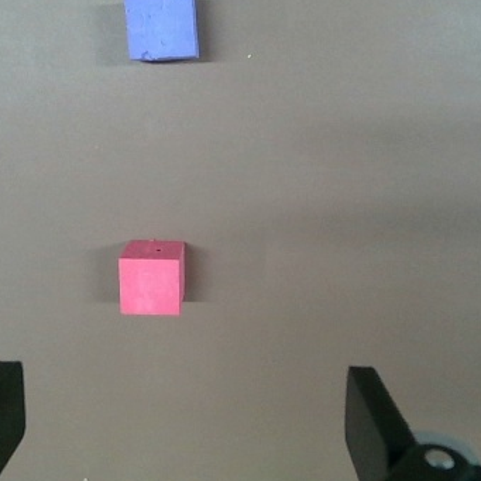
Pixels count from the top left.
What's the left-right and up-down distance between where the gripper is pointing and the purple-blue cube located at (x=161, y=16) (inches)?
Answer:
left by 1.7; up by 7.5
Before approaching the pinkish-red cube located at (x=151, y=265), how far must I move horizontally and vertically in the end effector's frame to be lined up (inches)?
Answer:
left by 2.3; down by 1.7
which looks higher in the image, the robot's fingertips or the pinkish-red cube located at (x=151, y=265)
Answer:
the pinkish-red cube located at (x=151, y=265)
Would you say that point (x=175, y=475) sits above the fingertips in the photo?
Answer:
no
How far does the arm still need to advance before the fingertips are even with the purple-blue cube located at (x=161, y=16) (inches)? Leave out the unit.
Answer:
13.6
